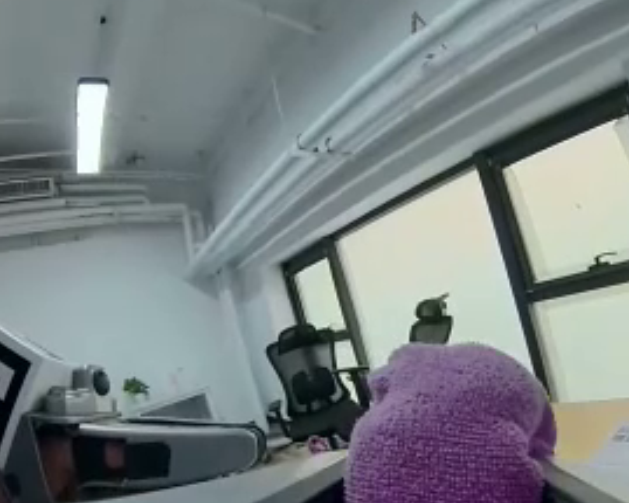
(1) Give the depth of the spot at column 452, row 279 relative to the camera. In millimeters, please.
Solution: 2200 mm
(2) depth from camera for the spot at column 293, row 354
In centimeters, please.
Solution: 267.7 cm
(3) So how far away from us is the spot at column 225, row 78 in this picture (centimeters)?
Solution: 317.2 cm
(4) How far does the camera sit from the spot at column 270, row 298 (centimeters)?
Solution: 382.3 cm
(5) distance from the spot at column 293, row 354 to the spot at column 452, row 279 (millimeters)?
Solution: 1309 mm
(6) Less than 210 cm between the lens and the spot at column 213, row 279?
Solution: no
